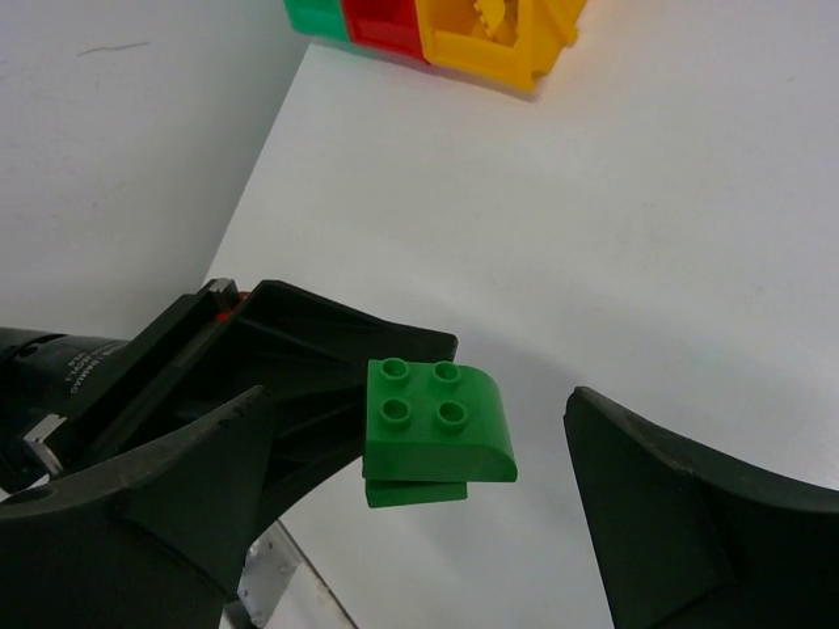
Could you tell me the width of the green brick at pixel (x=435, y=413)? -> 0.041 meters
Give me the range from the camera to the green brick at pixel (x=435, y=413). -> 0.145 meters
